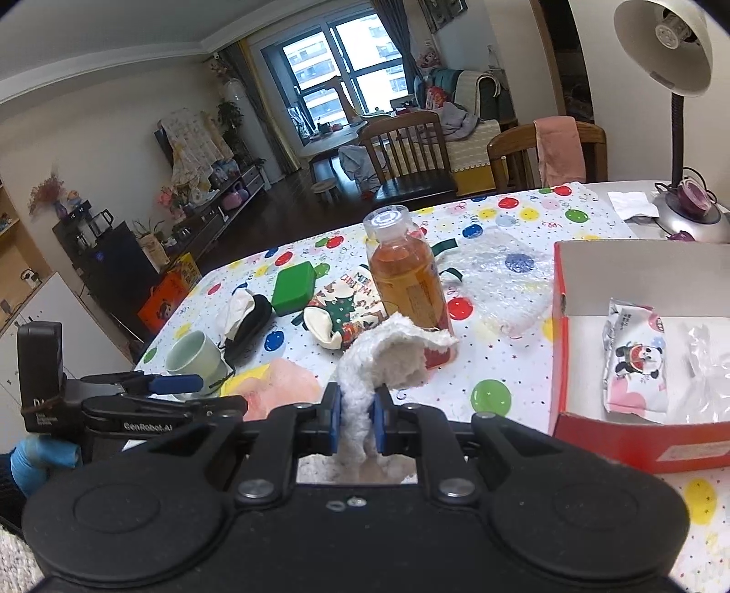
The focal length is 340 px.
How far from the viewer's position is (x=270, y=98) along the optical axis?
13.325 ft

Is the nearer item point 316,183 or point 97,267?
point 97,267

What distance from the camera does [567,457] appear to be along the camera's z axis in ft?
0.21

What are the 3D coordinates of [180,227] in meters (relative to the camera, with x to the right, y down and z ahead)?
(-1.712, -0.792, 2.885)

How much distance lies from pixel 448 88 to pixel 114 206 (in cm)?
307.4

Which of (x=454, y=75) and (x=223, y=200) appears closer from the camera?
(x=454, y=75)

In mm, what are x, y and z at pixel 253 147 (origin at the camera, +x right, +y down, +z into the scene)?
(-1477, -2285, 4231)

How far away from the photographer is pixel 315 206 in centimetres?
317.7

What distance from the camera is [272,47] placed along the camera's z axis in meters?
3.61

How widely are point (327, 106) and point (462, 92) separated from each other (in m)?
2.97

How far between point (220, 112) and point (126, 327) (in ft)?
10.55

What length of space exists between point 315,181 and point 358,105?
1.74 meters

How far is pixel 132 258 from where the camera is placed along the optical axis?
83.63 inches

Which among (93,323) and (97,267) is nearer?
(93,323)

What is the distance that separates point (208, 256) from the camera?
10.247ft

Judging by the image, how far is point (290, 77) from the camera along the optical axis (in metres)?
3.98

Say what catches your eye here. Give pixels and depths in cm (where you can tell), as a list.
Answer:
- red box (639, 438)
- white fluffy cloth (388, 361): 14.7 cm
- bottle (406, 283): 30.3 cm

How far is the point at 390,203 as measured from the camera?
156.0 cm
